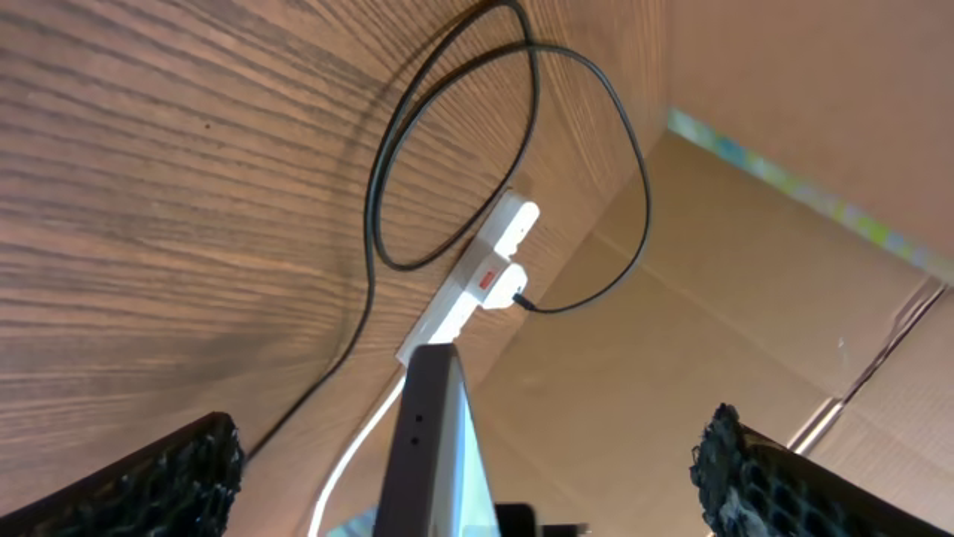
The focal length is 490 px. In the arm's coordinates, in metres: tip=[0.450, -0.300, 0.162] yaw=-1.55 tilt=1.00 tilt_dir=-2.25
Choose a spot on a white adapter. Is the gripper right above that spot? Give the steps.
White adapter: at (485, 281)
Going straight down, the gripper lands at: (72, 77)
Error right in the picture ≈ 0.158 m
Error up in the picture ≈ -0.287 m
Picture right, in the arm's axes = (cos(yaw), sin(yaw)) = (cos(-1.55), sin(-1.55)) = (0.021, -1.000)
Picture up, in the arm's axes = (-sin(yaw), cos(yaw)) = (1.000, 0.021)
Move = error right × picture right + error up × picture up = 0.158 × (0.021, -1.000) + (-0.287) × (1.000, 0.021) = (-0.284, -0.164) m
Target = tip + move = (0.450, -0.300) + (-0.284, -0.164) = (0.166, -0.464) m
Length of the move = √((-0.284)² + (-0.164)²) = 0.328 m
Lined up (within 0.02 m)? 0.328 ≥ 0.02, so no
